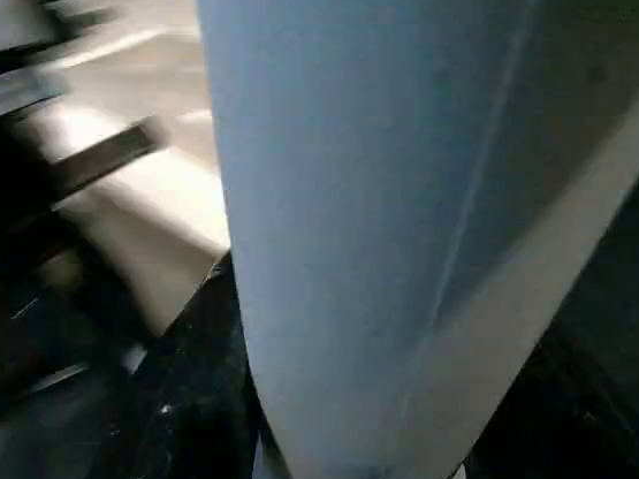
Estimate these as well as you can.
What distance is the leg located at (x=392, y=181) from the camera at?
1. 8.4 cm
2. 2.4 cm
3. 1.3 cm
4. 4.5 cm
4
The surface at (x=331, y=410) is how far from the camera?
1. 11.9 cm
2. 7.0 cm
2
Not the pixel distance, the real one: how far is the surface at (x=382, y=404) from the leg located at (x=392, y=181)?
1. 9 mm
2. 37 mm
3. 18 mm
2
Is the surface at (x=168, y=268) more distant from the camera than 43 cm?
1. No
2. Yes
1
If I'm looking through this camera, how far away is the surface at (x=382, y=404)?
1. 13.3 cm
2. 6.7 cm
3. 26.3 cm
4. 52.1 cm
2
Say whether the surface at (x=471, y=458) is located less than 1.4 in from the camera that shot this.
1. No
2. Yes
1
